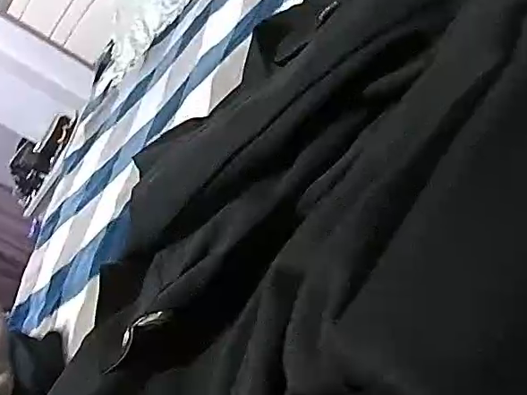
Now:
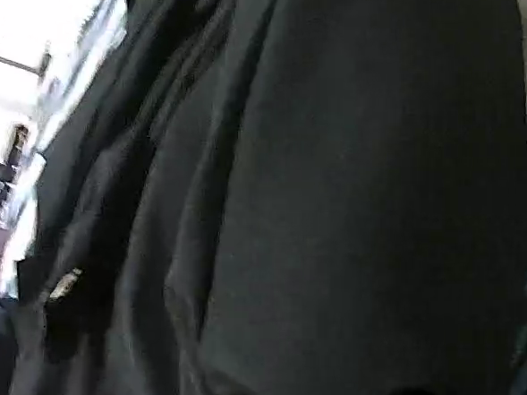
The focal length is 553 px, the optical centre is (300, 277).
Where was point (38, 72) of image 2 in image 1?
[94, 70]
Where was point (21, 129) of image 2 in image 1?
[65, 122]
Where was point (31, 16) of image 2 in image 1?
[100, 11]
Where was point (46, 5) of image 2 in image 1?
[118, 5]
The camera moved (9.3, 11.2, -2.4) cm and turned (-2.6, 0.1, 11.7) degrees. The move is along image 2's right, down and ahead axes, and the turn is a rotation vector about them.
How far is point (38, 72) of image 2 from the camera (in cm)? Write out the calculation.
In image 1: (94, 70)
Lens distortion: too large to triangulate
Estimated depth ≈ 205.0 cm
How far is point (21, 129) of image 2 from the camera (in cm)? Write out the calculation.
In image 1: (65, 122)
Lens distortion: too large to triangulate
Estimated depth ≈ 221.2 cm
